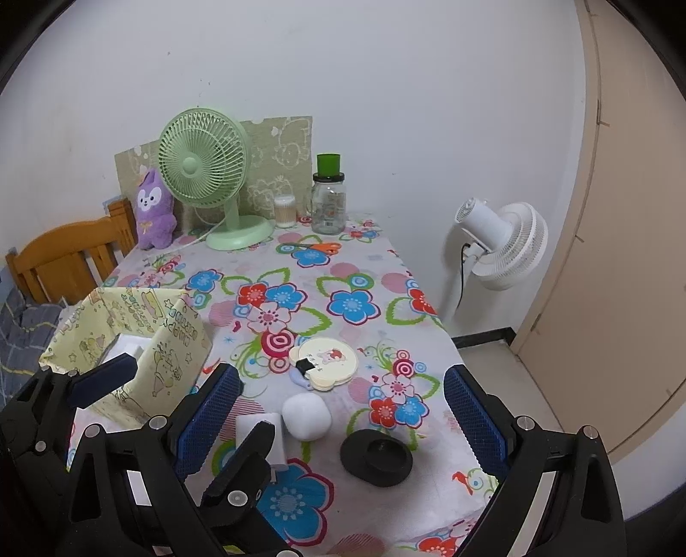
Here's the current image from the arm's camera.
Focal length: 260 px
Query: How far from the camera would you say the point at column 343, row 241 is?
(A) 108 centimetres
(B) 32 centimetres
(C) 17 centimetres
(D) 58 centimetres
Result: D
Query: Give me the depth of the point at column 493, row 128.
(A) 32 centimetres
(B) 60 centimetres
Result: B
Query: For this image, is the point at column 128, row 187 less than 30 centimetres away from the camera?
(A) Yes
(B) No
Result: B
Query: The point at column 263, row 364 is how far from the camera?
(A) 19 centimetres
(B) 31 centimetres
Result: B
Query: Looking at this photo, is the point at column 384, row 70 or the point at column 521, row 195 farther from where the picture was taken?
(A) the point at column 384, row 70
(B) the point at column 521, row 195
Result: B
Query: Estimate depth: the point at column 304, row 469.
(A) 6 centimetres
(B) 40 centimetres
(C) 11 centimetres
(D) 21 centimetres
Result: D
